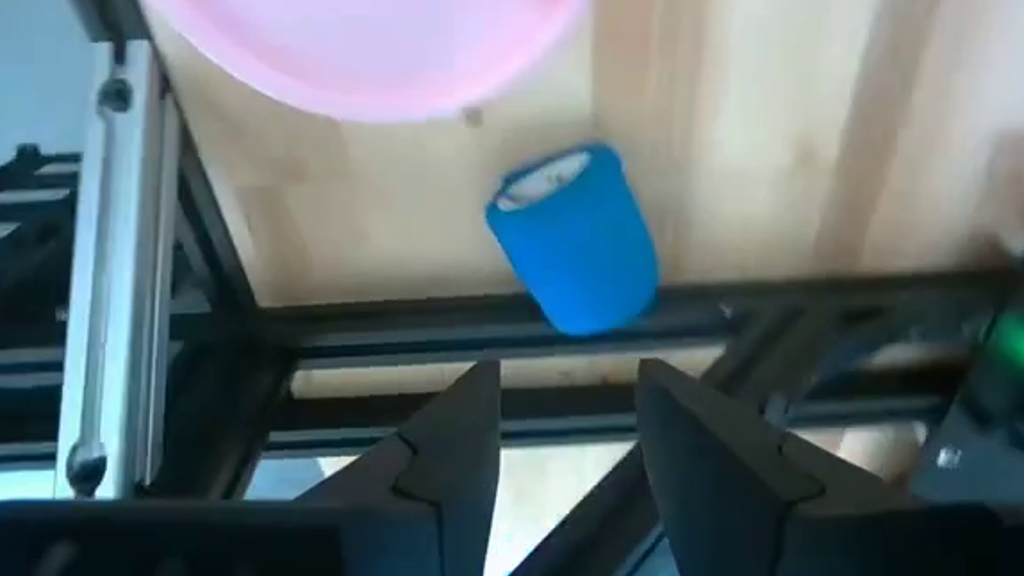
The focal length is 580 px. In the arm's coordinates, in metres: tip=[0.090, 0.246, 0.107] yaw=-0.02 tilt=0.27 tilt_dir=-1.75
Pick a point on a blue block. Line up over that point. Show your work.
Blue block: at (577, 239)
Going straight down, the gripper lands at: (560, 132)
Gap right in the image ≈ 0.006 m
Gap up in the image ≈ -0.024 m
Image right, in the arm's axes = (cos(yaw), sin(yaw)) = (cos(-0.02), sin(-0.02)) = (1.000, -0.020)
Image up, in the arm's axes = (-sin(yaw), cos(yaw)) = (0.020, 1.000)
Move = gap right × image right + gap up × image up = 0.006 × (1.000, -0.020) + (-0.024) × (0.020, 1.000) = (0.006, -0.024) m
Target = tip + move = (0.090, 0.246) + (0.006, -0.024) = (0.096, 0.222) m
Length of the move = √(0.006² + (-0.024)²) = 0.025 m
Already lined up (within 0.02 m)? 0.025 ≥ 0.02, so no
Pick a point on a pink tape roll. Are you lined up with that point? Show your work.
Pink tape roll: at (370, 29)
Going straight down, the gripper lands at: (560, 132)
Gap right in the image ≈ -0.039 m
Gap up in the image ≈ 0.053 m
Image right, in the arm's axes = (cos(yaw), sin(yaw)) = (cos(-0.02), sin(-0.02)) = (1.000, -0.020)
Image up, in the arm's axes = (-sin(yaw), cos(yaw)) = (0.020, 1.000)
Move = gap right × image right + gap up × image up = -0.039 × (1.000, -0.020) + 0.053 × (0.020, 1.000) = (-0.038, 0.054) m
Target = tip + move = (0.090, 0.246) + (-0.038, 0.054) = (0.052, 0.300) m
Length of the move = √((-0.038)² + 0.054²) = 0.066 m
Lined up (within 0.02 m)? 0.066 ≥ 0.02, so no
